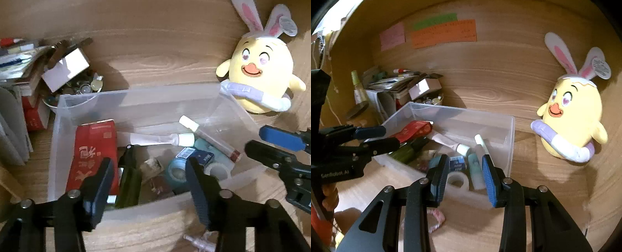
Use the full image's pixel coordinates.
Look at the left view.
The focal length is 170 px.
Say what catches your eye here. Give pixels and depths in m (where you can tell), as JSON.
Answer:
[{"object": "clear plastic bin", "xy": [139, 98]}, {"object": "red packet", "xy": [92, 152], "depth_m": 0.190}, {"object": "dark green bottle", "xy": [128, 177], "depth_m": 0.174}]

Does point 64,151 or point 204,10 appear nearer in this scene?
point 64,151

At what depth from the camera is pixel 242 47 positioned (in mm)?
304

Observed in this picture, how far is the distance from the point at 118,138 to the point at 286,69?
0.344 metres

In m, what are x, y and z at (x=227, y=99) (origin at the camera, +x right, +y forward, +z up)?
(0.120, 0.263, 0.043)

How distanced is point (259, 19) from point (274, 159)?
0.325 metres

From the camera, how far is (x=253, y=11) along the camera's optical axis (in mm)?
256

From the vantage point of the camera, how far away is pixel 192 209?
0.196 m

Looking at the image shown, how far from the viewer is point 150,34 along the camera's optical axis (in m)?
0.291

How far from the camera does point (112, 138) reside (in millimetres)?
205

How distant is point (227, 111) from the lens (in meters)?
0.269

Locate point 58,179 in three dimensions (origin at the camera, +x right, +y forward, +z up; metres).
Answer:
(-0.087, 0.132, -0.049)

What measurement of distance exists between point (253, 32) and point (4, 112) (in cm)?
46.8

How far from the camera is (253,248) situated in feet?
0.505

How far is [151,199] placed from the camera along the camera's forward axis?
19.2 cm

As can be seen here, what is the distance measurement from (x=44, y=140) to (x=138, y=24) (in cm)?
26.2

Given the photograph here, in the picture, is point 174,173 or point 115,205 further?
point 174,173

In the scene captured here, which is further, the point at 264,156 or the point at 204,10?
the point at 204,10
